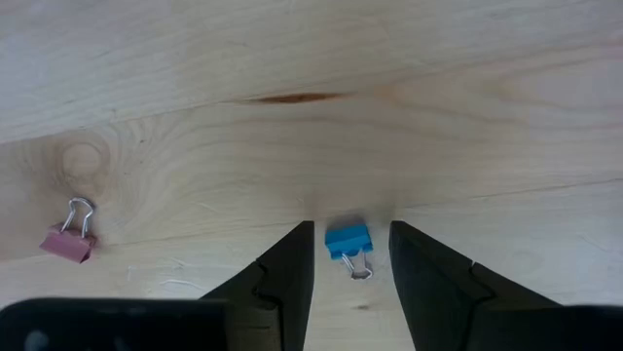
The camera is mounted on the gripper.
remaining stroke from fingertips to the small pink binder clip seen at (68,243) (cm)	0.6
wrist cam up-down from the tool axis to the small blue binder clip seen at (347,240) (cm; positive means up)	-0.4
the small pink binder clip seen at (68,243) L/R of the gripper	left
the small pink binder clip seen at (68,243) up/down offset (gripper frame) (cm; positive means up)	-0.8
